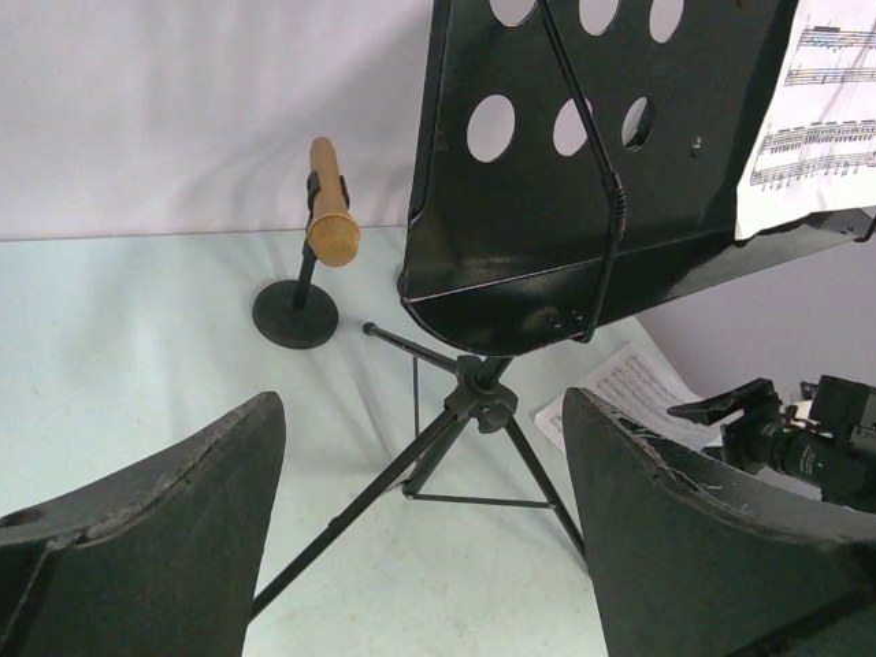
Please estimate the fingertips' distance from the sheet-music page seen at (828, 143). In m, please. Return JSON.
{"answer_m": 0.36}
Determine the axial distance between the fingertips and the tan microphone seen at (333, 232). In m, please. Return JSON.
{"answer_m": 0.34}
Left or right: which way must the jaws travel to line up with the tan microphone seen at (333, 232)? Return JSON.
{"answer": "left"}
